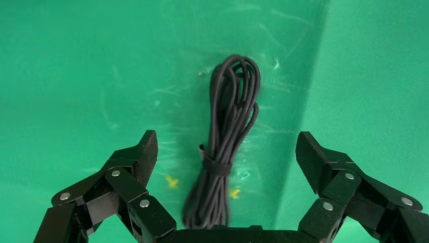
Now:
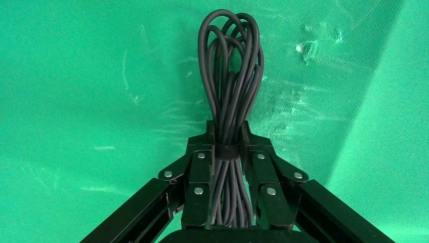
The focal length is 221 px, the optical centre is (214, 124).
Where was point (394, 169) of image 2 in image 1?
hidden
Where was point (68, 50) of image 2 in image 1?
[54, 90]
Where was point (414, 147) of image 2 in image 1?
[352, 150]
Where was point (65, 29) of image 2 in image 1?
[51, 73]
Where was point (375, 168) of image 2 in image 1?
hidden
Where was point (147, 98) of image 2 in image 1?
[124, 125]
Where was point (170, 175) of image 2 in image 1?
on the gripper
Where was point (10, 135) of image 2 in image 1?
[9, 164]
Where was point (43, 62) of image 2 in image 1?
[34, 101]
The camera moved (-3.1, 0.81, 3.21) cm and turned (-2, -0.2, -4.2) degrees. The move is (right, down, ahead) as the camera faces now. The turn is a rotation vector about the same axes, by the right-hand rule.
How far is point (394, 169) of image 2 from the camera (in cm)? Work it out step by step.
Match in image 1: hidden, so can't triangulate
Depth ≈ 18.1 cm
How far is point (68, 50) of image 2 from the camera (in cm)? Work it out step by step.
Match in image 1: (54, 90)
Lens distortion: small
Corrected for the turn = (54, 90) rotated by (2, 0.2, 4.2) degrees = (57, 70)
Disparity in y = 70 - 50 = 20 px
Pixels from centre = 70 - 124 = -54 px
Depth = (focal length * move down - pixels from centre * move ahead) / disparity = (221 * 0.81 - (-54) * 3.21) / 20 = (179.01 - (-173.34)) / 20 = 352.35 / 20 = 17.6 cm
